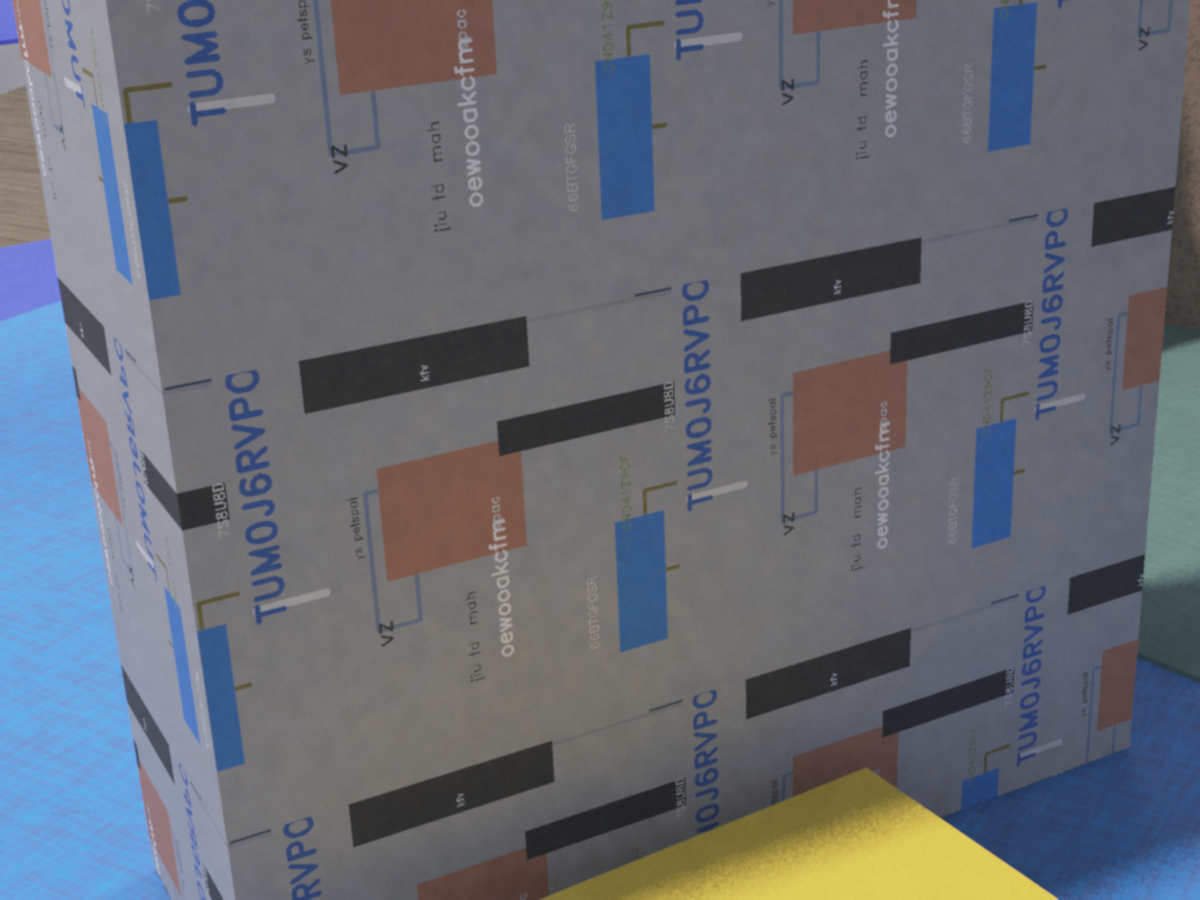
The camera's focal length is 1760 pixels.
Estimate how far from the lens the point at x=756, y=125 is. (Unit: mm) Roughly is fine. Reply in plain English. Around 249 millimetres.
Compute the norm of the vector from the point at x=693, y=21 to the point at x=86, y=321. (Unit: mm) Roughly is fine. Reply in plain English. About 97 millimetres apart.
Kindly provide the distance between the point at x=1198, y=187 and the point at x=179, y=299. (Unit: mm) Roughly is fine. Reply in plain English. Best guess: 403 millimetres.
